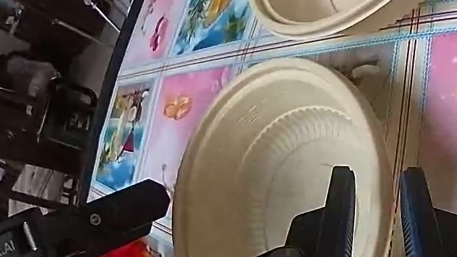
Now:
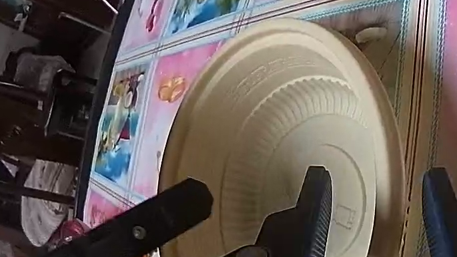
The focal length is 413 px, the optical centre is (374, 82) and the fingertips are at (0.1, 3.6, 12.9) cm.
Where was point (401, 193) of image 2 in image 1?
[390, 206]
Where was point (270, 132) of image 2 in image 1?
[274, 153]
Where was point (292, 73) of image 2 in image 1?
[295, 102]
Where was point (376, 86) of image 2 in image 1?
[370, 117]
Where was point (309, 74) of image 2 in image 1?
[311, 104]
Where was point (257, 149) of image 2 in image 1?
[262, 168]
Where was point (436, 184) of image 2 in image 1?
[417, 199]
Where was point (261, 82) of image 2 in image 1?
[267, 110]
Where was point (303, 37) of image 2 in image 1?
[307, 74]
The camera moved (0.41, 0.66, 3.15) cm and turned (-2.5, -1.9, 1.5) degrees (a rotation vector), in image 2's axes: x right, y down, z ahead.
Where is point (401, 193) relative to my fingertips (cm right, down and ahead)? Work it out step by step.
Same point in image 1: (390, 206)
Lens distortion: small
Without the rotation = (390, 206) rotated by (2.5, 1.9, -1.5) degrees = (406, 186)
Shift in y = 186 - 193 = -7 px, too small to triangulate
Estimated depth ~ 11.7 cm
Right of the camera = (x - centre x) * depth / focal length = (401 - 374) * 11.7 / 413 = 0.8 cm
Down from the camera = (y - centre y) * depth / focal length = (193 - 82) * 11.7 / 413 = 3.1 cm
From the fingertips = (right, down, depth) - fingertips = (0.8, 3.1, 11.7) - (0.1, 3.6, 12.9) = (0.7, -0.5, -1.2) cm
Would the fingertips close on that exact spot? yes
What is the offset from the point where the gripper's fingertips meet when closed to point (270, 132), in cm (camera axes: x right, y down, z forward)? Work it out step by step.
Same point in image 1: (274, 153)
Lens distortion: small
Without the rotation = (274, 153) rotated by (2.5, 1.9, -1.5) degrees = (291, 136)
Shift in x = 291 - 270 = 21 px
Pixels from centre = 291 - 374 = -83 px
Depth = (focal length * move right - pixels from centre * move ahead) / shift = (413 * 0.41 - (-83) * 3.15) / 21 = (169.33 - (-261.45)) / 21 = 430.78 / 21 = 20.5 cm
Right of the camera = (x - centre x) * depth / focal length = (270 - 374) * 20.5 / 413 = -5.2 cm
Down from the camera = (y - centre y) * depth / focal length = (132 - 82) * 20.5 / 413 = 2.5 cm
From the fingertips = (right, down, depth) - fingertips = (-5.2, 2.5, 20.5) - (0.1, 3.6, 12.9) = (-5.3, -1.1, 7.6) cm
Would the fingertips close on that exact spot? no
